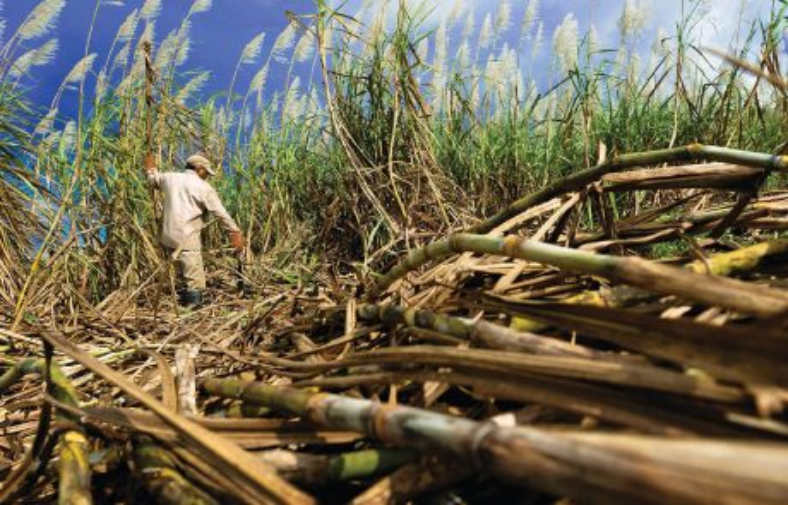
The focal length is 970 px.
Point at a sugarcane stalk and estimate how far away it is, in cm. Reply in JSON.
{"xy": [475, 331], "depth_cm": 275.2}
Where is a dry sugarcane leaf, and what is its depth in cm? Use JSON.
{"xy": [684, 177], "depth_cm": 323.8}
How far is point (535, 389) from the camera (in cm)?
254.7
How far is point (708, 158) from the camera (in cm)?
319.3
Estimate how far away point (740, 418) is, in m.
2.38
